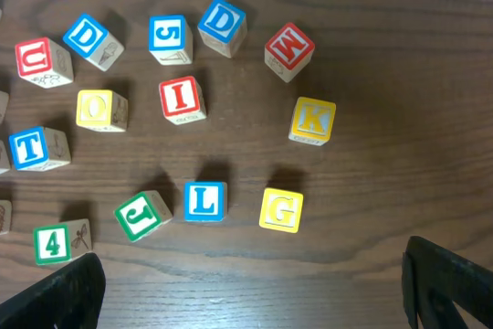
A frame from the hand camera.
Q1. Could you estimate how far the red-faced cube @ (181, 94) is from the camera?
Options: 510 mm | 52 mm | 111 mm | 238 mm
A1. 238 mm

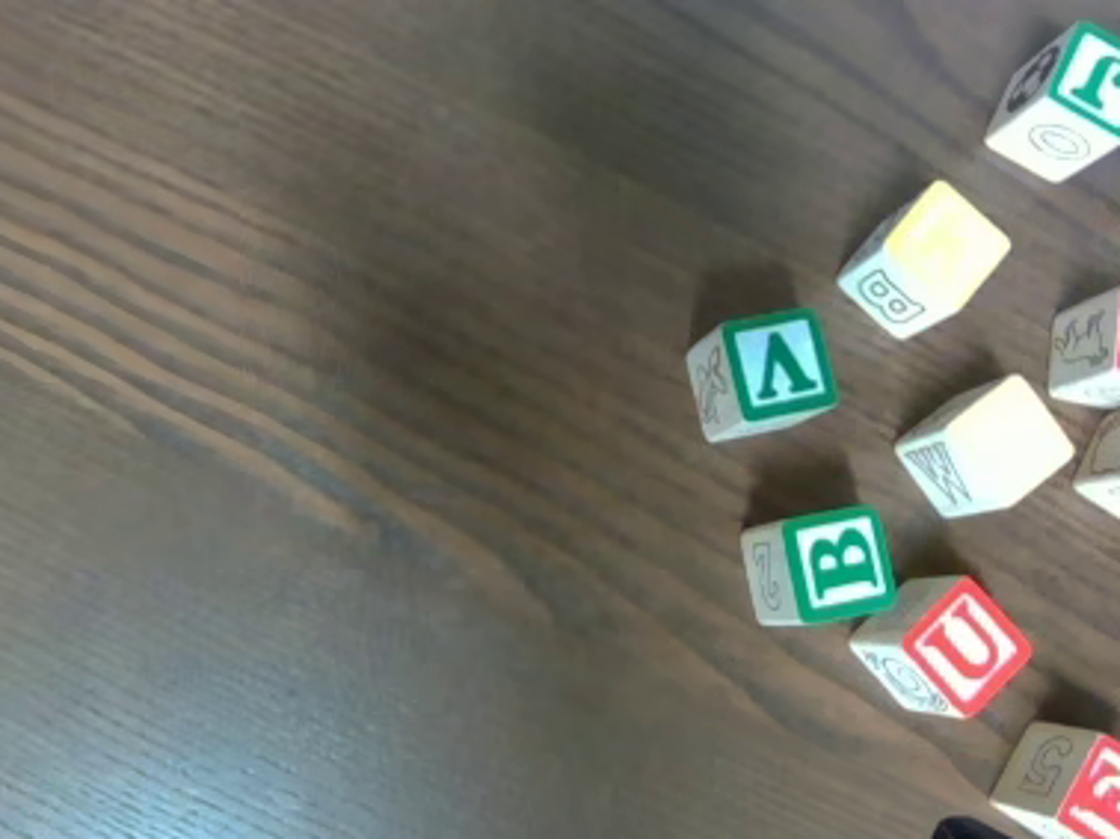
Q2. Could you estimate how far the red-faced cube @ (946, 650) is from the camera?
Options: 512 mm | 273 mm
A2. 273 mm

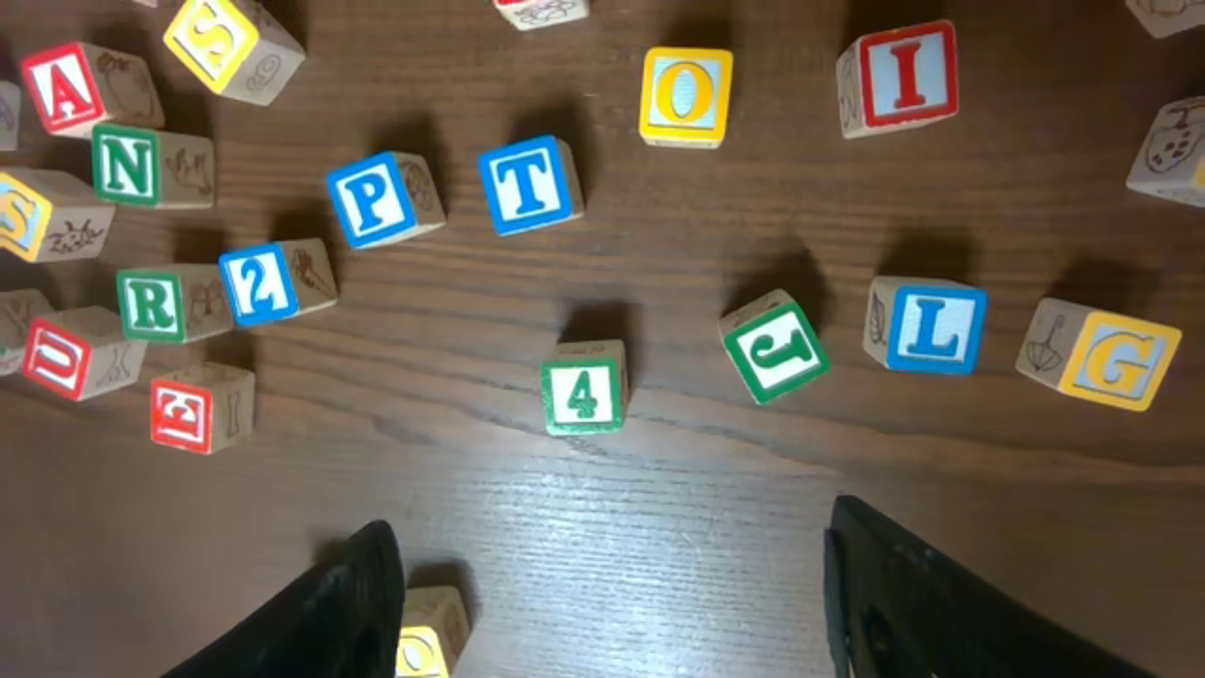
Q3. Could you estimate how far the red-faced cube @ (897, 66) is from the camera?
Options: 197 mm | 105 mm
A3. 197 mm

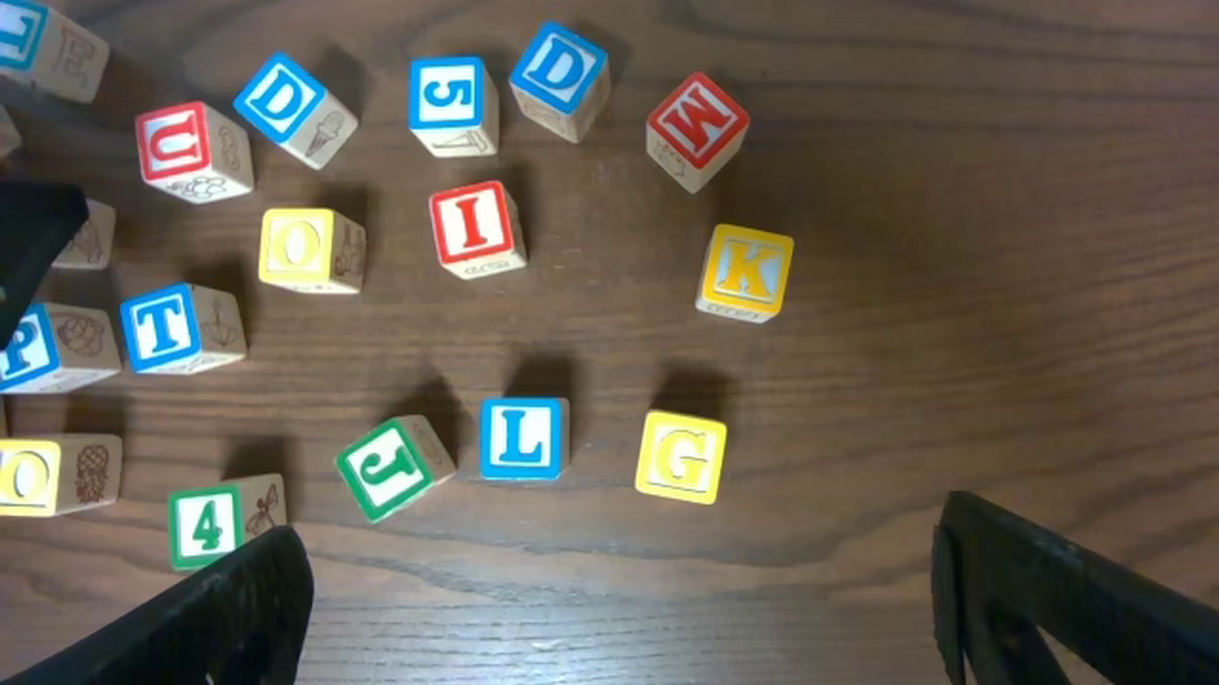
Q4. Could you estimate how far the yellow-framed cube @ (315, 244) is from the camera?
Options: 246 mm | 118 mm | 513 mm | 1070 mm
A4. 246 mm

